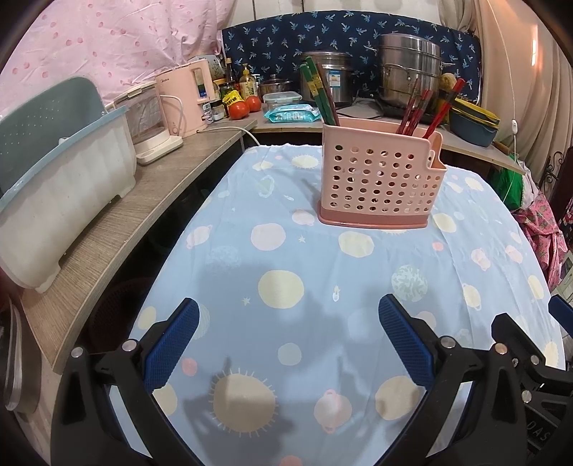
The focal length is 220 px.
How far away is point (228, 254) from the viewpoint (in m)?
0.29

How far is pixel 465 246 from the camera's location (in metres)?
0.27

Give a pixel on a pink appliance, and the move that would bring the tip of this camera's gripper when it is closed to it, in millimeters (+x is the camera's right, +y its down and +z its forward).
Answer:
(186, 96), offset (-309, -452, 403)

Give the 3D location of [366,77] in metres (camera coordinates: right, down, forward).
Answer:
(0.425, -0.828, 0.906)

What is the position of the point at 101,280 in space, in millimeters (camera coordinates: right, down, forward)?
(-251, 65, 214)

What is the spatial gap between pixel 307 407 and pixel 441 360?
0.16 metres

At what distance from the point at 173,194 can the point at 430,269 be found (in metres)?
0.43

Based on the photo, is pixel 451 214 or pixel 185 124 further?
pixel 185 124

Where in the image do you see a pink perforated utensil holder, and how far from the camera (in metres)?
[379, 179], 0.262 metres

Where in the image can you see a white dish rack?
(61, 200)

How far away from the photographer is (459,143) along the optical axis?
1.799ft

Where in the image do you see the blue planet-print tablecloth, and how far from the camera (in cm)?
[304, 258], 27.9 cm

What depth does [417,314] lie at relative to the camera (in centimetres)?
20.6

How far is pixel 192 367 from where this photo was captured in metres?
0.18

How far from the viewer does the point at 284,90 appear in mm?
934

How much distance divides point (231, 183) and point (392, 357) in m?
0.40

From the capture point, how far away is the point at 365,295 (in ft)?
0.77

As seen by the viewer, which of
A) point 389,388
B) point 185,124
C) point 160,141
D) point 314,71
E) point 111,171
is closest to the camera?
point 389,388

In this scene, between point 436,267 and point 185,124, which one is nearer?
point 436,267

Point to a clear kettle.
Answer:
(150, 122)

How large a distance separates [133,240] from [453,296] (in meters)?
0.45

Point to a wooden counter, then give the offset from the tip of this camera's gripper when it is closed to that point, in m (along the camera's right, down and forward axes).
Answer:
(136, 215), offset (-0.256, -0.064, 0.181)

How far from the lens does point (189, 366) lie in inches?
7.17
